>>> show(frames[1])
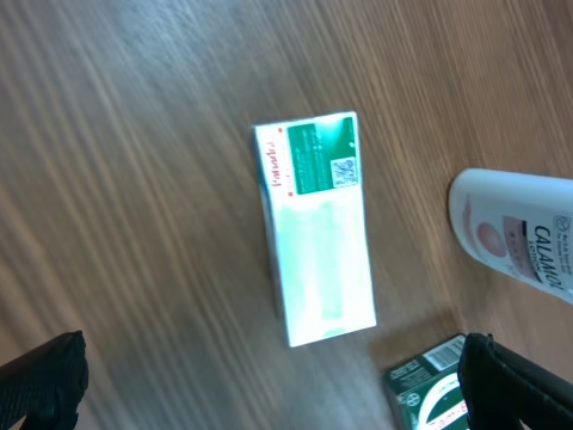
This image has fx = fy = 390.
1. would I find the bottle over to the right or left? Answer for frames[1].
right
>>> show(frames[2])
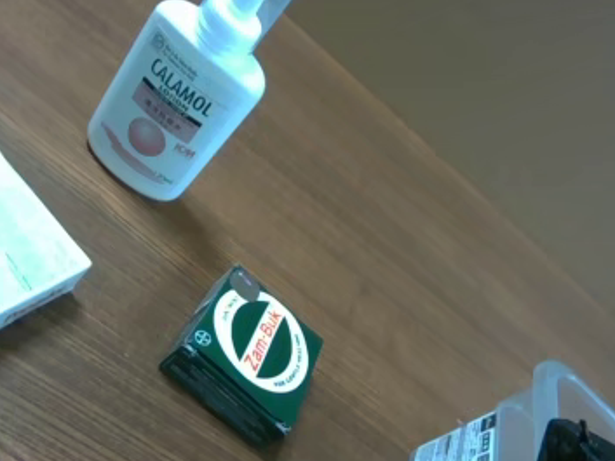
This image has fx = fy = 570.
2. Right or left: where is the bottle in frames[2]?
left
